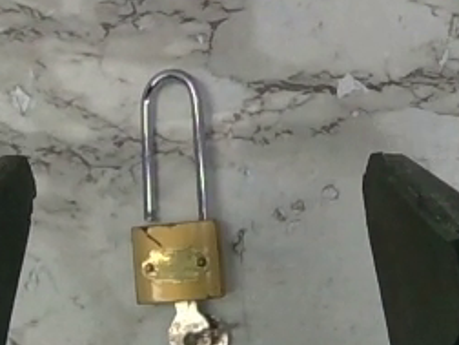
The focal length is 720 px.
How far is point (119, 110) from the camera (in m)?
0.264
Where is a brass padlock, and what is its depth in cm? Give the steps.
Location: (177, 256)
Opposite edges: (163, 72), (180, 301)
Apparent size = √((180 - 163)² + (301 - 72)²) = 230 px
Physical size ≈ 8.0 cm
Depth = focal length · physical size / apparent size = 720 · 8.0 / 230 = 25.0 cm
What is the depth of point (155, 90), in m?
0.263
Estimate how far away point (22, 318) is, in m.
0.257
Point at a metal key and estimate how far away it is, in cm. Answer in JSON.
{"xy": [193, 334], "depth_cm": 24.1}
